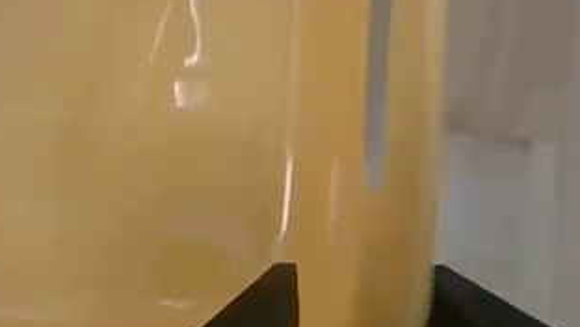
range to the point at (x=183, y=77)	0.20 metres
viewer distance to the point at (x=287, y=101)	0.20 metres
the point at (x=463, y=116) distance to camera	0.20 metres
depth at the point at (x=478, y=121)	0.20 metres
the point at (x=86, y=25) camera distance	0.20 metres
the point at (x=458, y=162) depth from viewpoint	0.20 metres
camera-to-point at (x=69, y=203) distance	0.19 metres
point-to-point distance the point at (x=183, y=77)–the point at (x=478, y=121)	0.10 metres
